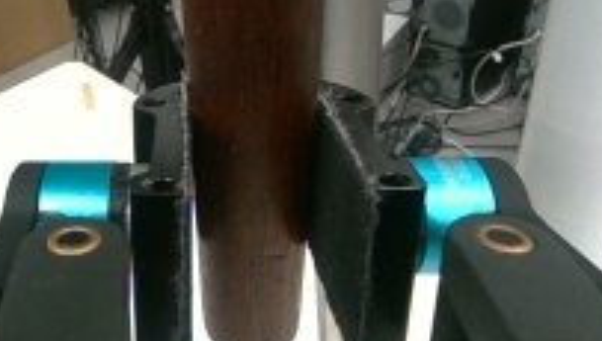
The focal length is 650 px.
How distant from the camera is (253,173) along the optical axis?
93mm

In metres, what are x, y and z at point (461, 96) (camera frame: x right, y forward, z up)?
(0.412, 1.794, 0.200)

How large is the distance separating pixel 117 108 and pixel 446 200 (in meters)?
0.700

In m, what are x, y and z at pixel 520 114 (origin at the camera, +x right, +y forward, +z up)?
(0.566, 1.823, 0.154)

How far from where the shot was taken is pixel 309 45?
0.285 feet

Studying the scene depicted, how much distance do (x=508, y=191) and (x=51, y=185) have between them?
0.187 ft

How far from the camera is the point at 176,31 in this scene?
63.11 inches

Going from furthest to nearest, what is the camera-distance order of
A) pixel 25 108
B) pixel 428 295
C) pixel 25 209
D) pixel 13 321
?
pixel 25 108 > pixel 428 295 > pixel 25 209 > pixel 13 321

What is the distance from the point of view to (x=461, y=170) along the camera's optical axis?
0.287 ft

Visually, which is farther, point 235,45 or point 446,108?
point 446,108

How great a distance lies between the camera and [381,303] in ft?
0.275

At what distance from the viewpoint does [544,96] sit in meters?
0.113

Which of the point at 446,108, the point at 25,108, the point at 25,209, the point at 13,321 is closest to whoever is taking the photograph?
the point at 13,321

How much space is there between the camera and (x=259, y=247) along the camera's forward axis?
0.101 m

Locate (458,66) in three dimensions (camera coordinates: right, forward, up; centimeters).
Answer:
(39.7, 175.1, 27.2)

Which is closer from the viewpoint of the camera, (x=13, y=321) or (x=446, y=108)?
(x=13, y=321)

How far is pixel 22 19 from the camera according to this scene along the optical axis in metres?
2.025

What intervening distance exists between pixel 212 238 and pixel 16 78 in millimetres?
2173

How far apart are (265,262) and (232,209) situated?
0.012 m

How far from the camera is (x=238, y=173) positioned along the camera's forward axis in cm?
9.3

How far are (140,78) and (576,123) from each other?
65.46 inches

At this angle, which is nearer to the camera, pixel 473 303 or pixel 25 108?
pixel 473 303
